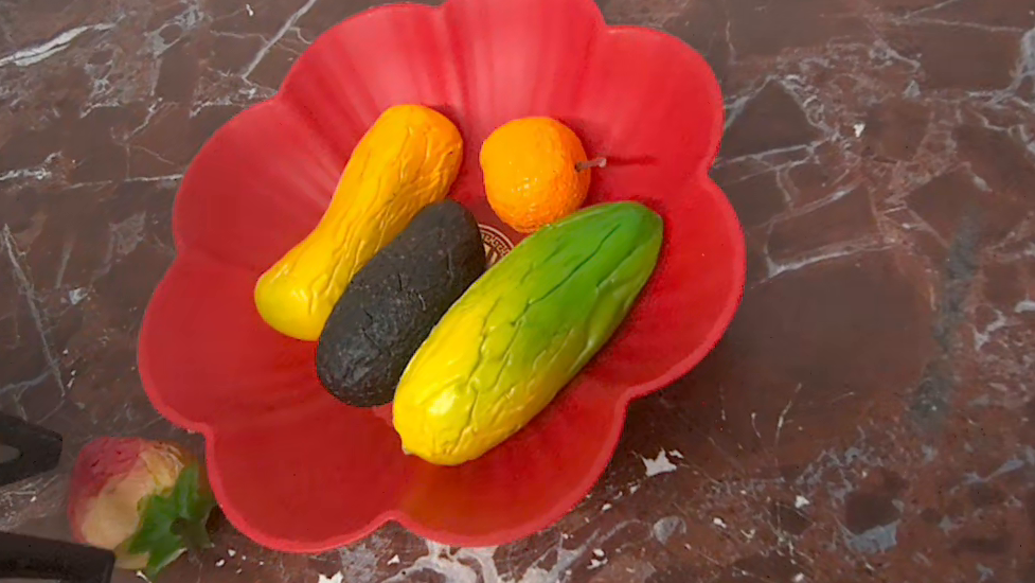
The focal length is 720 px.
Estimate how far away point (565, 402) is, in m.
0.276
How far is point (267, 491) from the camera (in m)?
0.267
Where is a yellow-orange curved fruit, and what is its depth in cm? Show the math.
Pixel: (400, 170)
Opposite edges: (272, 327), (444, 115)
Size in pixels = √((444 - 272)² + (327 - 115)²) = 273 px
Real size ≈ 11.9 cm
Distance = focal length × real size / size in pixels = 720 × 11.9 / 273 = 31.4 cm
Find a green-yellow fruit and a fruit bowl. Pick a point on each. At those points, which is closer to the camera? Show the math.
Green-yellow fruit: at (528, 324), depth ≈ 25.8 cm
Fruit bowl: at (514, 50), depth ≈ 34.1 cm
Comparison: 25.8 < 34.1
Answer: green-yellow fruit
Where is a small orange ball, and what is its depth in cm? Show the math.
Pixel: (535, 160)
Opposite edges: (486, 194), (582, 147)
Size in pixels = √((582 - 486)² + (194 - 147)²) = 107 px
Real size ≈ 4.4 cm
Distance = focal length × real size / size in pixels = 720 × 4.4 / 107 = 29.6 cm
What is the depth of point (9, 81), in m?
0.508
